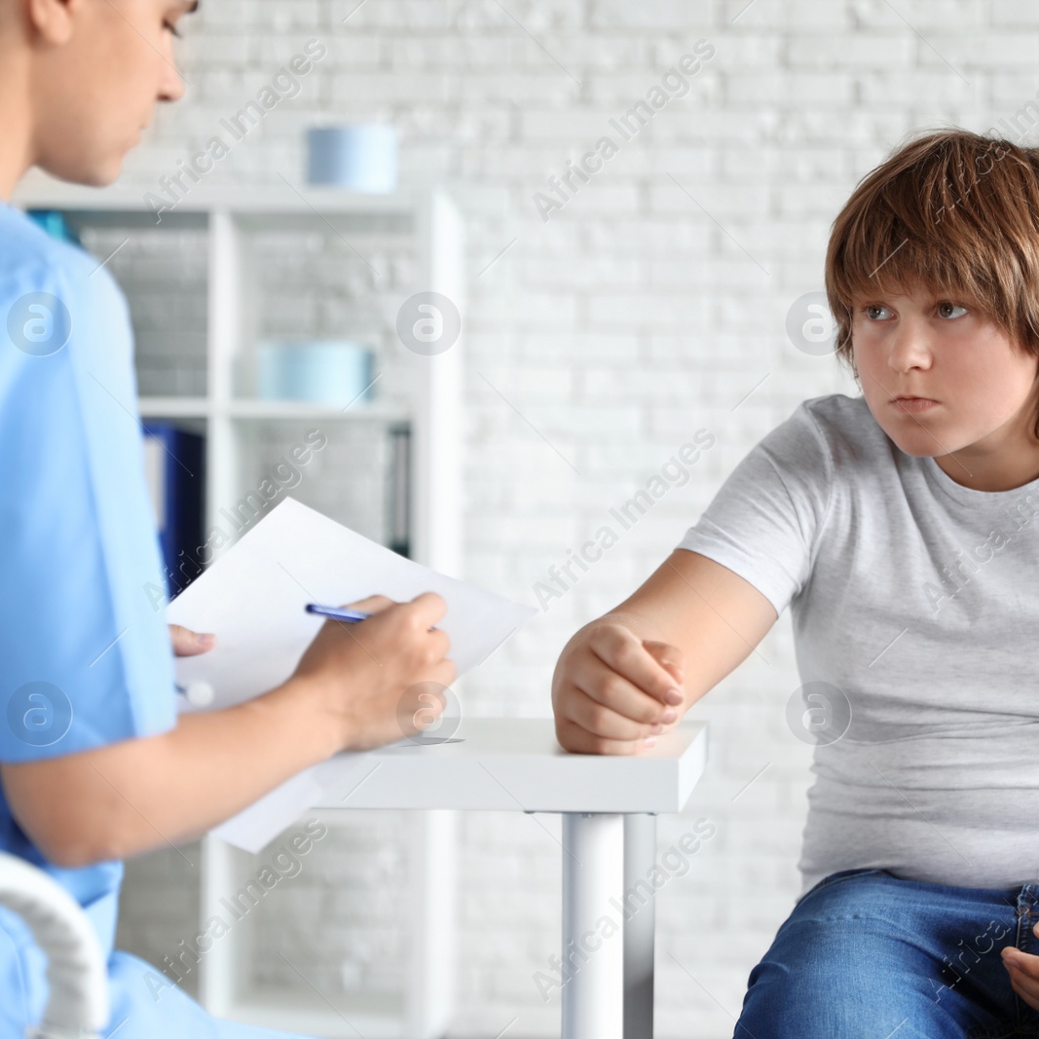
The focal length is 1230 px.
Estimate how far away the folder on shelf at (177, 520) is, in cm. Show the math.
Edge pixels: (164, 423), (179, 592)
Real size ≈ 34.2 cm
Size in pixels = sqrt((179 - 164)^2 + (592 - 423)^2) = 170 px
Depth = focal length * real size / size in pixels = 1230 * 34.2 / 170 = 247.4 cm
